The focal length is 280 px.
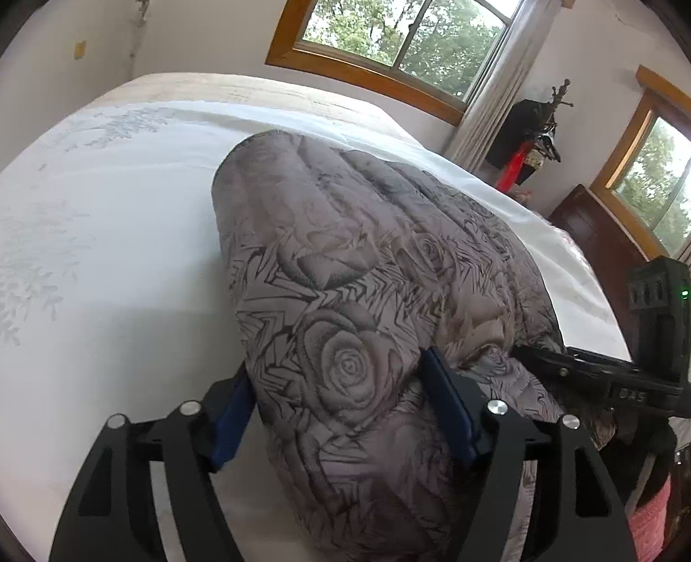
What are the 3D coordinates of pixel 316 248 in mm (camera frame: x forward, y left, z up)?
(101, 11, 12)

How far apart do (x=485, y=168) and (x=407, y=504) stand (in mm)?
2421

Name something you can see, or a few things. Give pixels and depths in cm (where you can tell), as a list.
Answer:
- coat stand [535,134]: 155.7 cm
- dark wooden headboard [612,233]
- white bed [94,241]

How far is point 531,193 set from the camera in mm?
2095

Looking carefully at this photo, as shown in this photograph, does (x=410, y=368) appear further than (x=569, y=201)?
No

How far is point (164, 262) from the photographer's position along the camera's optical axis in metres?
0.158

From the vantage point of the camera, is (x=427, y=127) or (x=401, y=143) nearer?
(x=401, y=143)

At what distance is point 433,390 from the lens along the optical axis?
0.091 m

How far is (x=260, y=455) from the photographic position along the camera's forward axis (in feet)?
0.334

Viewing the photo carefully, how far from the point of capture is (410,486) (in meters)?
0.066

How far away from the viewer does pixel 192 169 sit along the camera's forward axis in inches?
9.74

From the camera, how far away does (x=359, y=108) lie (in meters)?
0.777

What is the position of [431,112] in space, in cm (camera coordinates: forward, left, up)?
(167.2, -61.8, 121.7)

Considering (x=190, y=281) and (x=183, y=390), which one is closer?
(x=183, y=390)

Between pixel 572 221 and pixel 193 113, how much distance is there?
2.665m

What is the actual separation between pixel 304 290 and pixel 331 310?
0.012 metres

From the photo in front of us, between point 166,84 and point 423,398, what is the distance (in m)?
0.934

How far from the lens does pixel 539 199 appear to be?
207.7 centimetres
